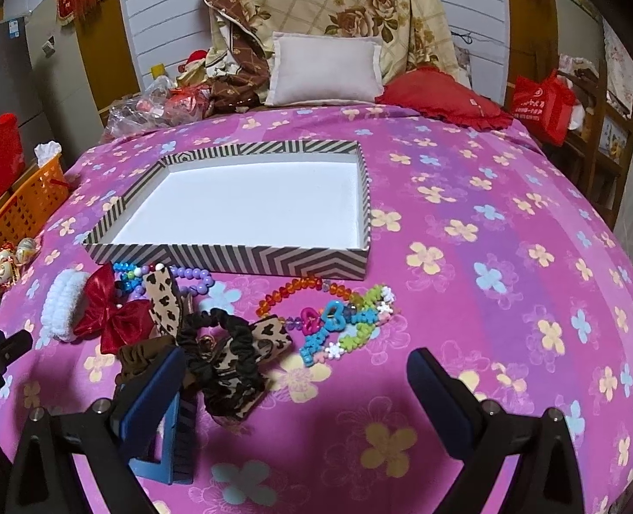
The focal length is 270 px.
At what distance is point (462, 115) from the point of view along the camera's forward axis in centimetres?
55.8

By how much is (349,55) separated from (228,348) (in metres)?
1.02

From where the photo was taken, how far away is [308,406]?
153 millimetres

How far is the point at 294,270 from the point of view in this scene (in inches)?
8.73

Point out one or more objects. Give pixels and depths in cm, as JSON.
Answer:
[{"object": "striped box", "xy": [236, 260], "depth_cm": 21.9}]

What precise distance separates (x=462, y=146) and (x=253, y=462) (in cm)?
58.2

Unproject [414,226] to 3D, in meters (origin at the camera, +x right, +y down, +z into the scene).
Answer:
(0.106, -0.034, 0.275)

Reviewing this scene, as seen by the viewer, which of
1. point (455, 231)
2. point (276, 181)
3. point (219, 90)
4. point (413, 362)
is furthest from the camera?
point (219, 90)

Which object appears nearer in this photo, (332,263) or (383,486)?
(383,486)

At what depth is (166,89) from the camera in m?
0.77

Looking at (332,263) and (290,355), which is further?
(332,263)

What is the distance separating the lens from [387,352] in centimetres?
17.8

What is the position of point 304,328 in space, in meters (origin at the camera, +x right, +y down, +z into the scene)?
(-0.008, 0.052, 0.190)

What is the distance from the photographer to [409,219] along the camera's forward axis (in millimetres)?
283

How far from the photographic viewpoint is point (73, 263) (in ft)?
0.86

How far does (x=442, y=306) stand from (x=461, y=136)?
0.49m

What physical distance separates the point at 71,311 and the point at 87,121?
1.61 metres

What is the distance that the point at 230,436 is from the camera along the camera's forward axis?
0.14 m
